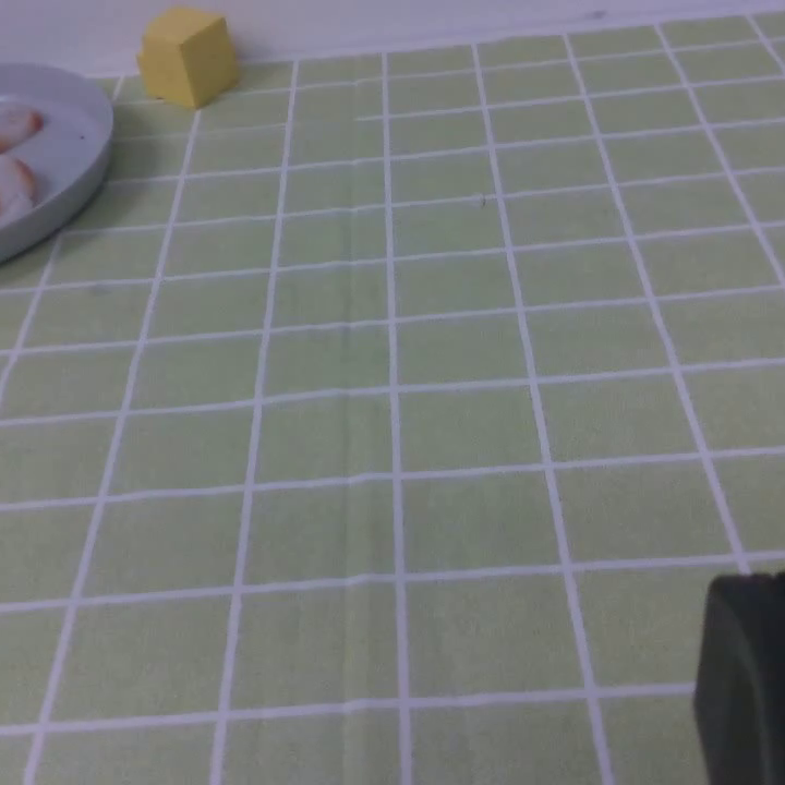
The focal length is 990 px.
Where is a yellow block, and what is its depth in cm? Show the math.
Location: (185, 58)
Opposite edges: (140, 68), (232, 45)
Apparent size = √((232 − 140)² + (68 − 45)²) = 95 px
True size ≈ 4.8 cm
Depth = focal length × true size / apparent size = 990 × 4.8 / 95 = 50.0 cm
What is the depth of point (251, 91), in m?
0.51
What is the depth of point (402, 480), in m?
0.31
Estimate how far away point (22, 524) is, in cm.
31.2
